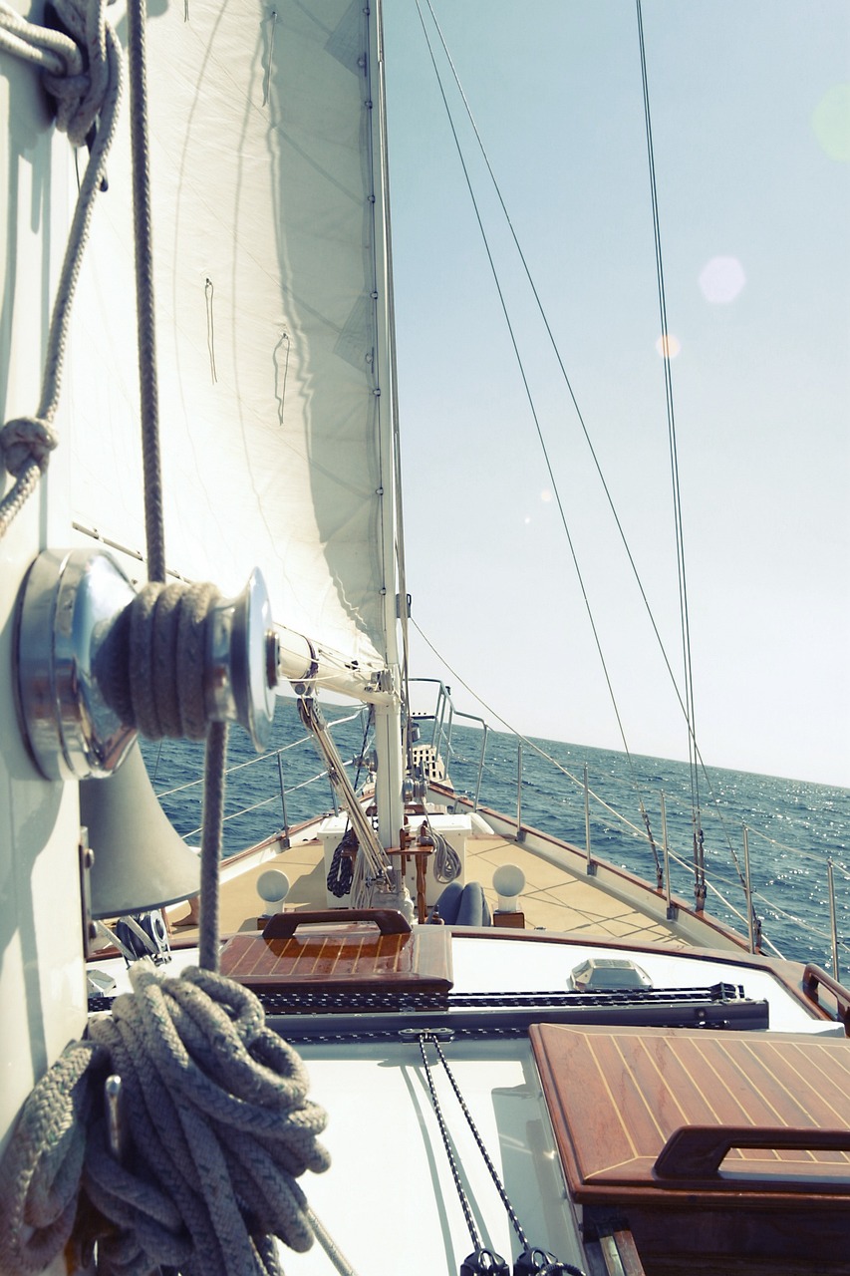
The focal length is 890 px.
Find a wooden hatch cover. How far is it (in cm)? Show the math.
Position in the image: (344, 957)
Opposite edges: (221, 957), (450, 957)
Span in the image = 450 − 221 = 229 px
True span ≈ 58.0 cm
Depth = focal length × true span / span in the image = 890 × 58.0 / 229 = 225.4 cm
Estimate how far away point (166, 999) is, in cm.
83.3
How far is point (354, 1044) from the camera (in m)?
1.954
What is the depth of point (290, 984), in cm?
206.3
